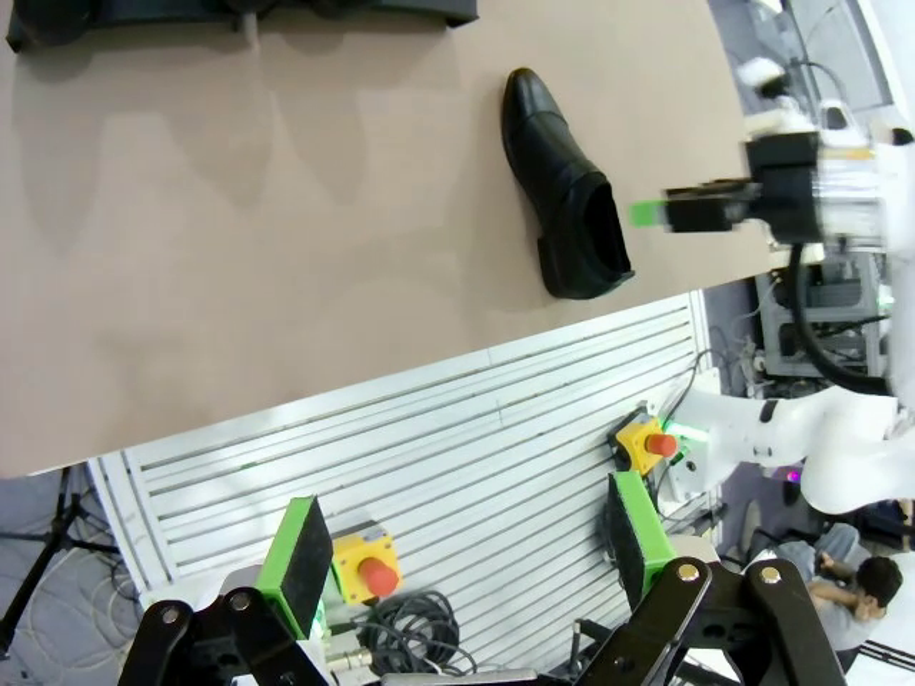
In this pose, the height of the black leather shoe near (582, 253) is 0.087 m.
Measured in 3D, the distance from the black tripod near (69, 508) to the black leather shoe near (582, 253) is 1.067 m.
